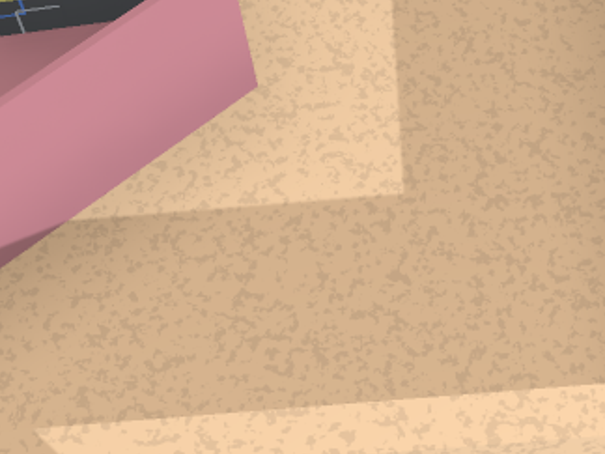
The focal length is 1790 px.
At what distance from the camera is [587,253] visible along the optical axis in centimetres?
53.3

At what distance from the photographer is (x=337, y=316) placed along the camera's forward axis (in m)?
0.53

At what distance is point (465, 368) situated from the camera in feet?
1.70

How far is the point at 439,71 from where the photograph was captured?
575 millimetres

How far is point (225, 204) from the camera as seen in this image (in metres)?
0.56

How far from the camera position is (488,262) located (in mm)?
536

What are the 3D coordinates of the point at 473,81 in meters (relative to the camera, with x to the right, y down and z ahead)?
(0.055, -0.047, 0.571)

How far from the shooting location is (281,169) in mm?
562

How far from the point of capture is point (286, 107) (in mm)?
574

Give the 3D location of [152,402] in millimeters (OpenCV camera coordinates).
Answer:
(-43, 51, 525)

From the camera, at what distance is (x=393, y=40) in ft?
1.92

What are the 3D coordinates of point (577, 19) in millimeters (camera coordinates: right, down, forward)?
(90, -68, 579)
